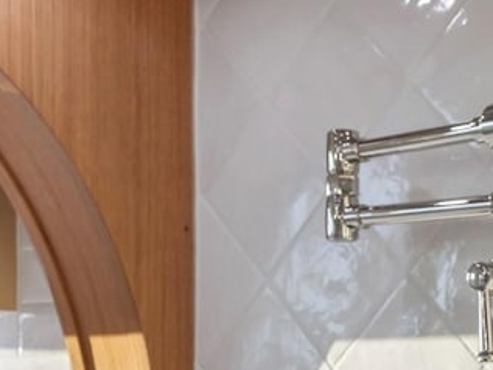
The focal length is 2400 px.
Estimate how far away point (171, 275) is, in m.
2.774
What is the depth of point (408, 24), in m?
2.573
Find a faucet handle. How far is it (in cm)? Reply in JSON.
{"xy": [484, 291], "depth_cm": 230.8}
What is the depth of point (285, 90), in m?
2.691
